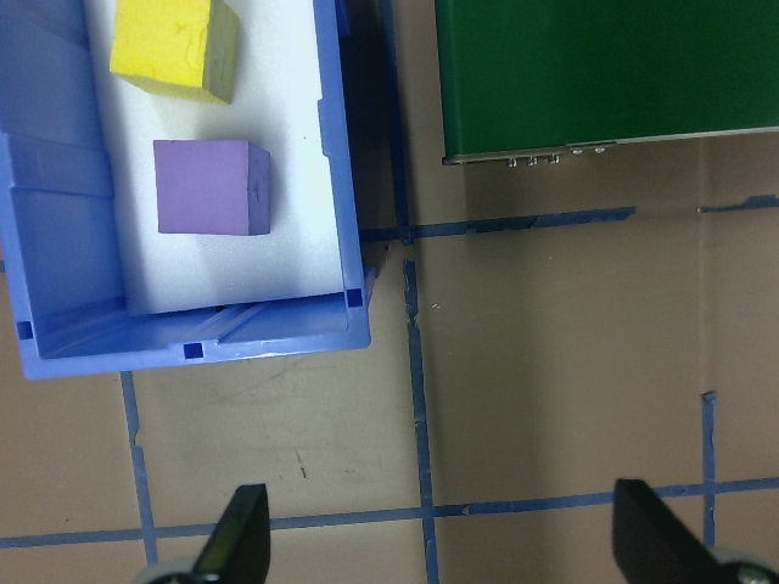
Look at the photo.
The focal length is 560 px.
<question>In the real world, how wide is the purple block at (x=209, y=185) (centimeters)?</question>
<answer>Just about 7.9 centimeters.</answer>
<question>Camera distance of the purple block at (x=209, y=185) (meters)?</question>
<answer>The camera is 0.356 meters from the purple block at (x=209, y=185).</answer>
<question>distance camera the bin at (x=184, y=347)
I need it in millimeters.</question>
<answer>322 millimeters or so.</answer>
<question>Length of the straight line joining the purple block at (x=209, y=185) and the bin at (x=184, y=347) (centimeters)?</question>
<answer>About 10.5 centimeters apart.</answer>
